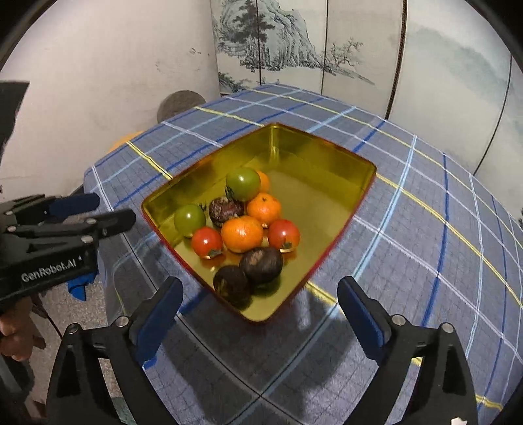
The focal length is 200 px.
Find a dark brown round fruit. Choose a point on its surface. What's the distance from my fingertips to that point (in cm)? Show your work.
Where the fingertips would meet: at (261, 277), depth ≈ 12.9 cm
Dark brown round fruit: at (229, 282), depth ≈ 15.3 cm
Forward = object depth − fingertip depth = 15.3 − 12.9 = 2.4 cm
Right of the fingertips ≈ -2.5 cm
Down from the fingertips ≈ 1.2 cm
Total distance = √(forward² + right² + down²) = √(2.4² + (-2.5)² + 1.2²) = 3.7 cm
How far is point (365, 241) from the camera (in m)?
0.209
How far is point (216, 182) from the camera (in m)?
0.271
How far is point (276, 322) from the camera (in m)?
0.161
